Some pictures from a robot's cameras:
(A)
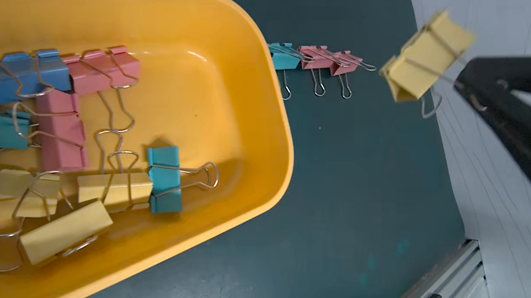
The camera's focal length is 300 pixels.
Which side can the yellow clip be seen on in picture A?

Right.

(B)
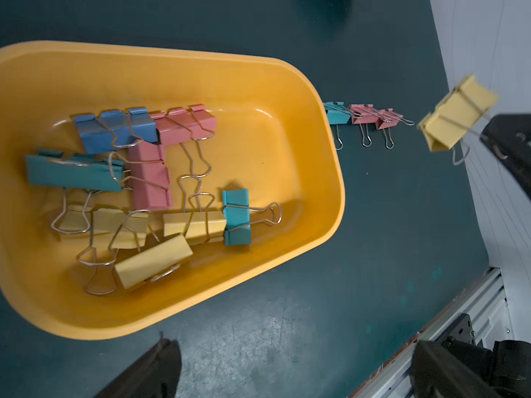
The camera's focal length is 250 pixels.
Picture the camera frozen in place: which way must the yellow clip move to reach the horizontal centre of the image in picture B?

Left.

